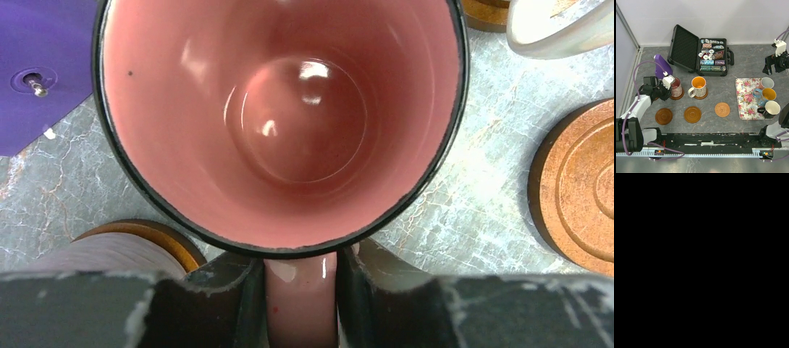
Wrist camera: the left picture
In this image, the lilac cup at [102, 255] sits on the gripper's left.
